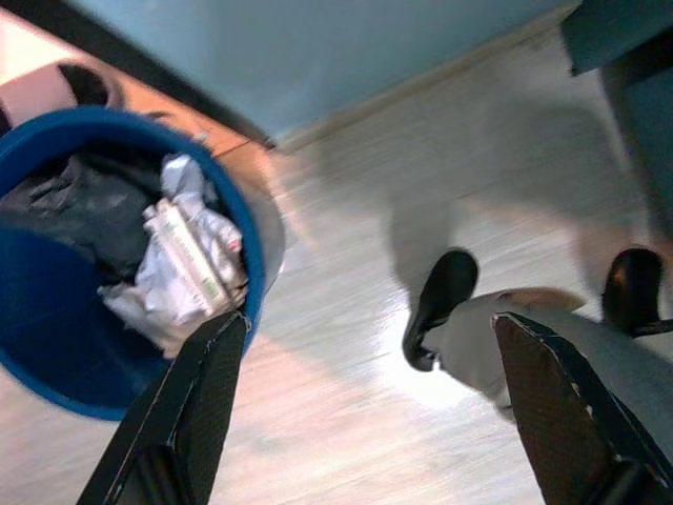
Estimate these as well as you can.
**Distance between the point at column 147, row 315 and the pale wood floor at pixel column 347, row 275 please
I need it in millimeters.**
278 mm

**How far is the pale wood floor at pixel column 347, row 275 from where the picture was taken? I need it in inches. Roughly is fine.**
25 in

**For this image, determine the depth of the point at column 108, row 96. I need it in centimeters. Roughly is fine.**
58 cm

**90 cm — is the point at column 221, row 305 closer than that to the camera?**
yes

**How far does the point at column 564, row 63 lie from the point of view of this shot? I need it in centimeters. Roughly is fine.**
60 cm

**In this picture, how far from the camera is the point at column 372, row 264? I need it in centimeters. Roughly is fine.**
64 cm

